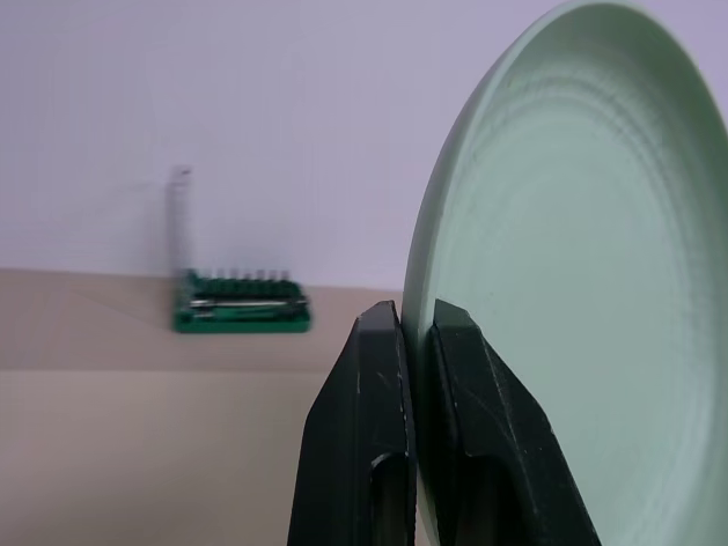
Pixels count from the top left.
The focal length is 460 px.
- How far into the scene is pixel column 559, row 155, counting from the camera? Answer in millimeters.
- 140 millimetres
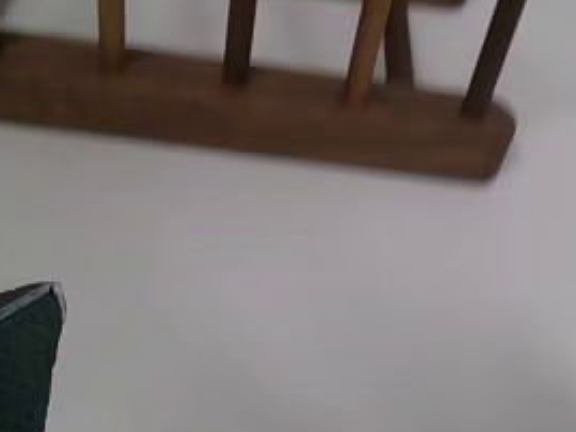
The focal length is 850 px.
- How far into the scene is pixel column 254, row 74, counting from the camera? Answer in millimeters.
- 259 millimetres
